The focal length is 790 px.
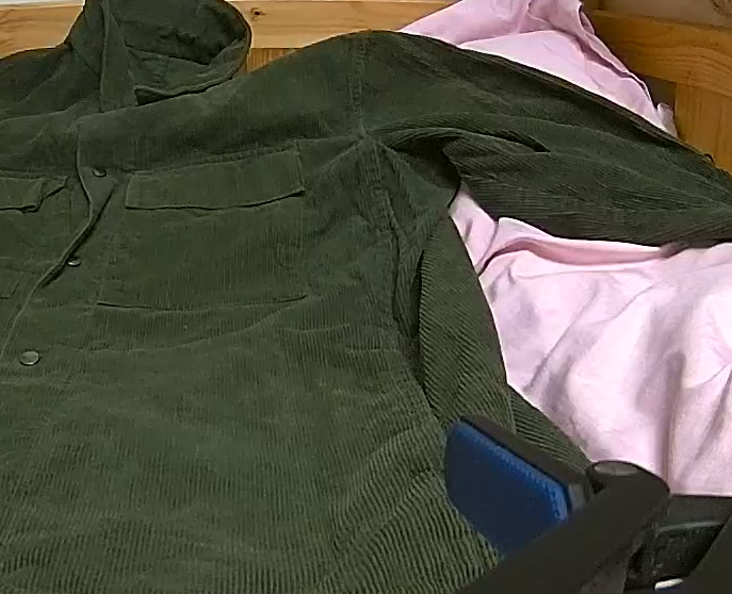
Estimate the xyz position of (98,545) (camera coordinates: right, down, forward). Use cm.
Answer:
(-10.3, 10.2, 29.4)

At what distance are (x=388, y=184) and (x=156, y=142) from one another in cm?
20.8

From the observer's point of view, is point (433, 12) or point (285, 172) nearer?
point (285, 172)

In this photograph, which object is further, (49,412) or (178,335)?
(178,335)

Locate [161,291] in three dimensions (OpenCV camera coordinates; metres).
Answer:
(-0.139, -0.003, 0.529)

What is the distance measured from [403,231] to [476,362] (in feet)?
0.615

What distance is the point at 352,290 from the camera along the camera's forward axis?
52.7 centimetres

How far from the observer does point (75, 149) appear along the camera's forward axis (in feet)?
2.125

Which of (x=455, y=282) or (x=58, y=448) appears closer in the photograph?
(x=58, y=448)

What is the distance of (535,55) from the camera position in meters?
0.692

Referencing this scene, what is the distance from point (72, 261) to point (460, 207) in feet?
0.946

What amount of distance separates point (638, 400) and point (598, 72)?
1.286ft

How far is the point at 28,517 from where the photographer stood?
0.302 metres

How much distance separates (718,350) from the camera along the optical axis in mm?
355

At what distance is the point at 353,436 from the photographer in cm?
39.2

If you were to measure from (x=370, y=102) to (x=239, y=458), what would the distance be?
389mm

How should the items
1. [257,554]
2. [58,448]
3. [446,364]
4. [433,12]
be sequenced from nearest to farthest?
[257,554]
[58,448]
[446,364]
[433,12]

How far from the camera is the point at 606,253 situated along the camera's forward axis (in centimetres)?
50.5

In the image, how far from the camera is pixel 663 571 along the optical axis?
0.088 meters

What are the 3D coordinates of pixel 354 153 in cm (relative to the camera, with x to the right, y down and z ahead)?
(-0.8, -11.1, 61.0)

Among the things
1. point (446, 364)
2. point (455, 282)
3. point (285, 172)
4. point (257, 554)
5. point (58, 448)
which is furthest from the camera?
point (285, 172)

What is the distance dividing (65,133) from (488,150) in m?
0.369

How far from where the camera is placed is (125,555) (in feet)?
0.956
